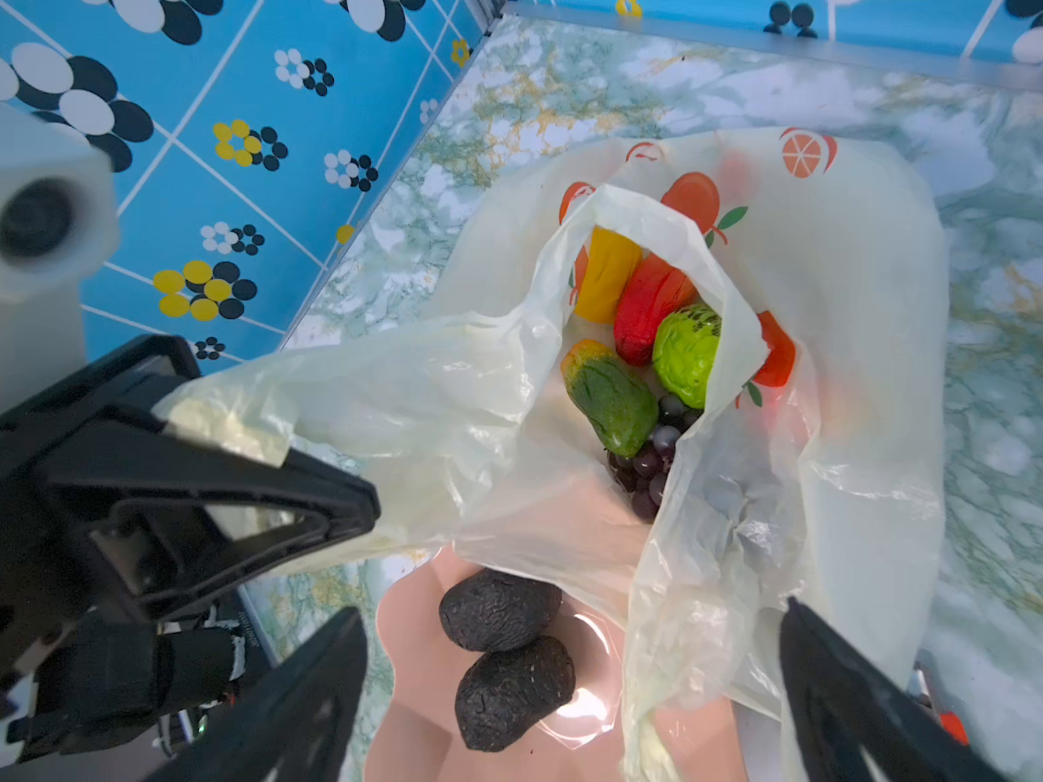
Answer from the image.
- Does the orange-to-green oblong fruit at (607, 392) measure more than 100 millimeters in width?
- No.
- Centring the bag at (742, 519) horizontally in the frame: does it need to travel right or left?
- Left.
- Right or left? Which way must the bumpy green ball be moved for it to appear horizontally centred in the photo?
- Left.
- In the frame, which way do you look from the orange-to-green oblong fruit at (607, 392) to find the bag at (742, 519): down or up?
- Down.
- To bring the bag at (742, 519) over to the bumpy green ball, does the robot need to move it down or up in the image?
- Up.
